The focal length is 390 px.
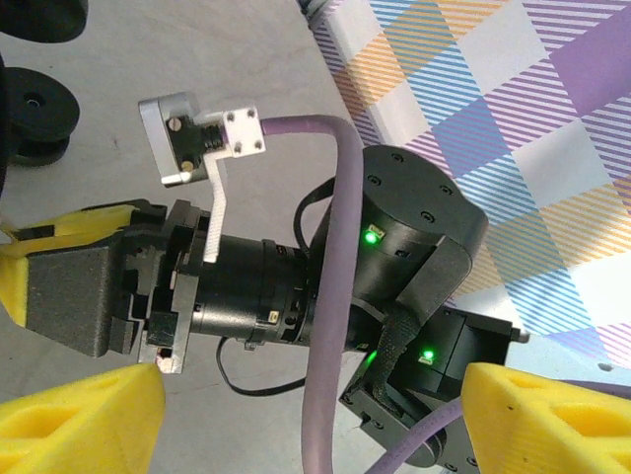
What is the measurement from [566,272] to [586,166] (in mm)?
144

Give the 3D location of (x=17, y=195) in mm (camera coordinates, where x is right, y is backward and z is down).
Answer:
(-215, -282, -32)

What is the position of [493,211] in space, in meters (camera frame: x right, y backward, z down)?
(0.272, -0.570, -0.039)

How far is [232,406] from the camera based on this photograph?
333 mm

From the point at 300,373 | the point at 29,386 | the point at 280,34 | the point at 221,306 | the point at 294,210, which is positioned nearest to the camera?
the point at 221,306

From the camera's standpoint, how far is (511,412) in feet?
0.236

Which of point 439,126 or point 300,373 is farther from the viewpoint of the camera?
point 439,126

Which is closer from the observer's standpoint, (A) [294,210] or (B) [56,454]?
(B) [56,454]

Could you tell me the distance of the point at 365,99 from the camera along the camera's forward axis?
66.2cm

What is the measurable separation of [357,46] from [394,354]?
597 mm

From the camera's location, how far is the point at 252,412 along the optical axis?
1.125 feet

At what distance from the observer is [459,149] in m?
0.580

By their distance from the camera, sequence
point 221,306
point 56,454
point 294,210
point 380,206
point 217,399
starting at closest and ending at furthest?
1. point 56,454
2. point 380,206
3. point 221,306
4. point 217,399
5. point 294,210

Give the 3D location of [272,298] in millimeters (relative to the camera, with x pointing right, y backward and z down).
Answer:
(-19, -197, 31)

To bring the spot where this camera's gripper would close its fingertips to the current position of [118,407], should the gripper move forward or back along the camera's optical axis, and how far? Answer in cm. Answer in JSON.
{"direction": "back", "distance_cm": 2.0}

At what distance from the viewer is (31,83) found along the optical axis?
27.1cm

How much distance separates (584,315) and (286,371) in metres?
0.426

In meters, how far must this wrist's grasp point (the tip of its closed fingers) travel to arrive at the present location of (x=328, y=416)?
0.012

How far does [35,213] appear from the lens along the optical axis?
28.5 cm

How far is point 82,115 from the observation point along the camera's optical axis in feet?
1.092

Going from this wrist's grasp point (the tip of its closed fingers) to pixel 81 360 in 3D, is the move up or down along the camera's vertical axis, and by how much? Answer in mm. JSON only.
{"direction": "down", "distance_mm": 52}

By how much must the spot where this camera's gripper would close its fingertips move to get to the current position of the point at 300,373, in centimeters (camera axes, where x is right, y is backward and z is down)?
(-1.0, -29.5, 10.0)

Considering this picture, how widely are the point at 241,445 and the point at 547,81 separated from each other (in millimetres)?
546

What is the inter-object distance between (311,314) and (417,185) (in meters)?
0.085

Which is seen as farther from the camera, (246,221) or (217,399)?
(246,221)

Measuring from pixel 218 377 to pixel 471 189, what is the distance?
0.453 meters

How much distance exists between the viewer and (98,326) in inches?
6.80
